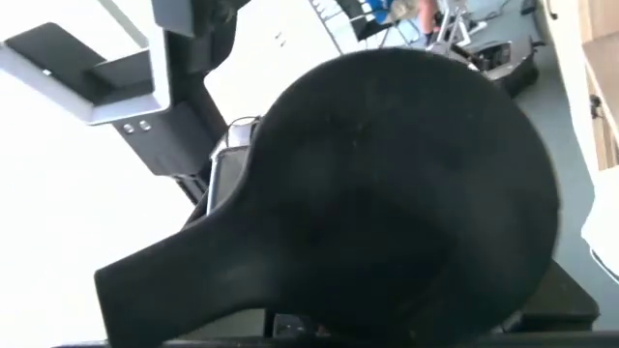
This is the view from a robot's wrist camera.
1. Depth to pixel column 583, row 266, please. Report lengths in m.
0.997 m or so.
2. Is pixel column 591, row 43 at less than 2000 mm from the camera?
yes
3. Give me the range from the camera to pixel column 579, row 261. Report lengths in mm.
It's roughly 1015 mm from the lens.
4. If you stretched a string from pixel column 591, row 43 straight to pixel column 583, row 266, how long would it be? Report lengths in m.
Around 0.695 m, point to point.
